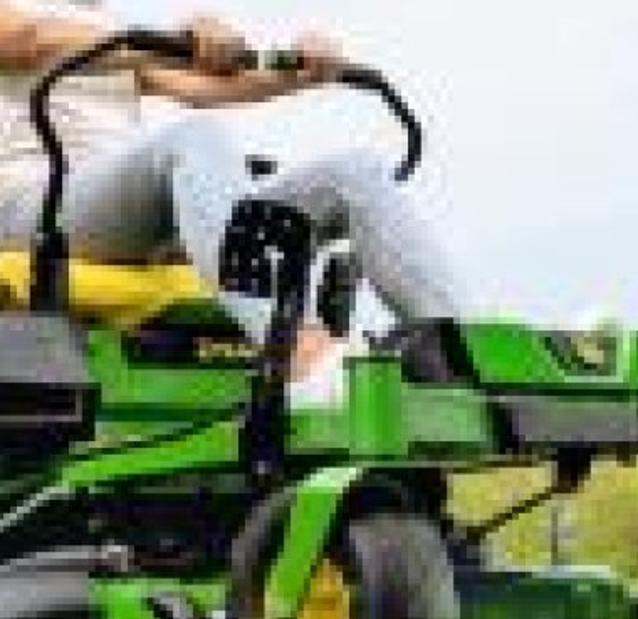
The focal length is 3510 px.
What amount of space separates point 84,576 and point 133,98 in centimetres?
138

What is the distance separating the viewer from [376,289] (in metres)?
7.79

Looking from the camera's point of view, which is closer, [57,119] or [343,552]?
[343,552]

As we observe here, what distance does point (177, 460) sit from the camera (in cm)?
778

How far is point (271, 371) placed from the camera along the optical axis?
25.1 feet

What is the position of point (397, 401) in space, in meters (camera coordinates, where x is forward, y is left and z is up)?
(7.31, -0.16, -0.19)

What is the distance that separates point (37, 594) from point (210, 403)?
73cm

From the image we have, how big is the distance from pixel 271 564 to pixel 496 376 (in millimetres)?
750

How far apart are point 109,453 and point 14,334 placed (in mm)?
348

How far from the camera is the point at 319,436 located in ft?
24.8

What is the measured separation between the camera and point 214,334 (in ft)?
27.2

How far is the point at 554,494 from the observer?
326 inches

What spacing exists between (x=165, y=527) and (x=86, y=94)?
1.06m

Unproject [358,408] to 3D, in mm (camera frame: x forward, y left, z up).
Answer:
(7348, -82, -207)

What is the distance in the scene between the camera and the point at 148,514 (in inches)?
332

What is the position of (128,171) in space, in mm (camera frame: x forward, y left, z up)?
(7968, 432, 313)

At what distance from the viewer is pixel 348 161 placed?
25.5ft

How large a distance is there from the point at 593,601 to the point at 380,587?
1.49 meters

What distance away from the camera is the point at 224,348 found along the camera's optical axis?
829 centimetres
